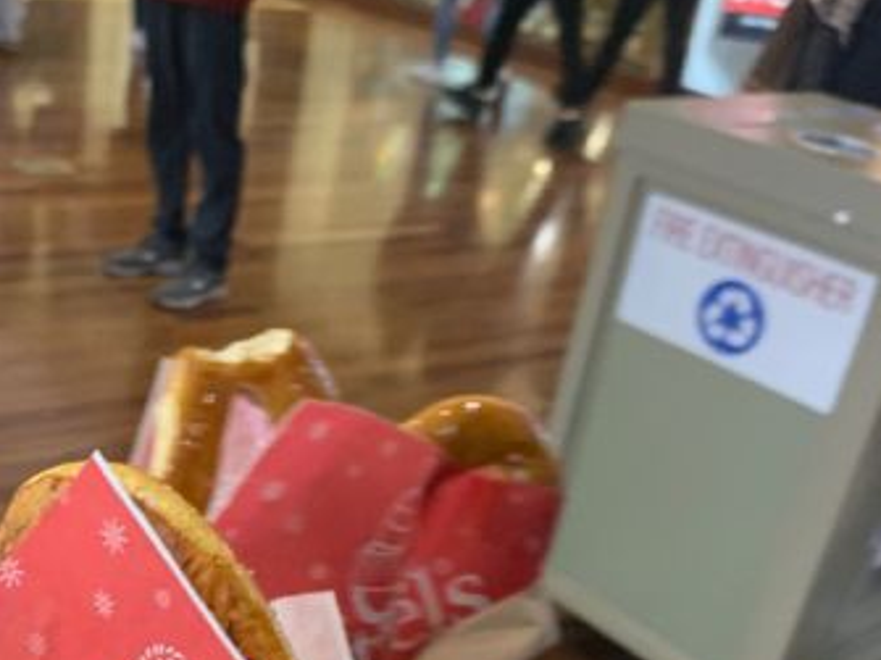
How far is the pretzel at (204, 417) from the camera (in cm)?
66.2
